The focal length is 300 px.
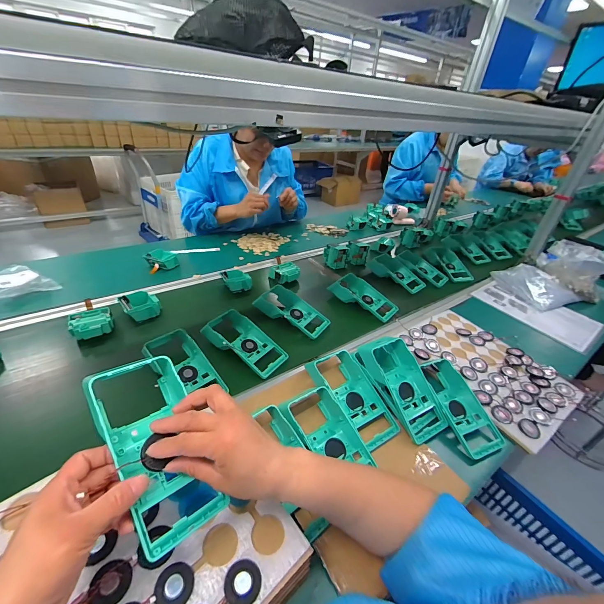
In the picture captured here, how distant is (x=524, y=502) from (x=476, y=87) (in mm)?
1476

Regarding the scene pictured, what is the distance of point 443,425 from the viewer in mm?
534

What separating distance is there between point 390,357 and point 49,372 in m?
0.808

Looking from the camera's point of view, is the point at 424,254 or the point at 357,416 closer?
the point at 357,416

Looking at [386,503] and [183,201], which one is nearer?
[386,503]

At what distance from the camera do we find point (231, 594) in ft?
0.920

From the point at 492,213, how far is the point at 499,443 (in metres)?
1.510

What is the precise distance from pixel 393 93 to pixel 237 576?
83.10 inches

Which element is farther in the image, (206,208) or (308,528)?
(206,208)

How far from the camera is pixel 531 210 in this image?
6.758ft

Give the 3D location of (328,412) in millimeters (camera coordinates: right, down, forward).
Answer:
(47, 193, 527)

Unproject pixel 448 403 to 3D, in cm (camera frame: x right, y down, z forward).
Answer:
(27.9, 19.3, 57.6)

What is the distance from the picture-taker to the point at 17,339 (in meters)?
0.695

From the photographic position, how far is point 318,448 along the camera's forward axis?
0.457 m

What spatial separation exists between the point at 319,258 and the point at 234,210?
0.357 meters

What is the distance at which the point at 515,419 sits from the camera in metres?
0.563

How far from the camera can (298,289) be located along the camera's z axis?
922 mm

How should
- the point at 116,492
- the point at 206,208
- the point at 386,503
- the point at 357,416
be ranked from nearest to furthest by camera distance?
1. the point at 116,492
2. the point at 386,503
3. the point at 357,416
4. the point at 206,208

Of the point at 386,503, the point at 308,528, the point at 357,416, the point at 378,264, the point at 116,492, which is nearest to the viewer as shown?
the point at 116,492

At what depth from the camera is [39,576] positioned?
19.8 cm

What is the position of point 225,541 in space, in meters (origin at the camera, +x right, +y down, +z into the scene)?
(-0.079, 0.247, 0.312)

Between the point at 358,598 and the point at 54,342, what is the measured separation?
832 millimetres

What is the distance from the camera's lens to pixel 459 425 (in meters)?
0.533
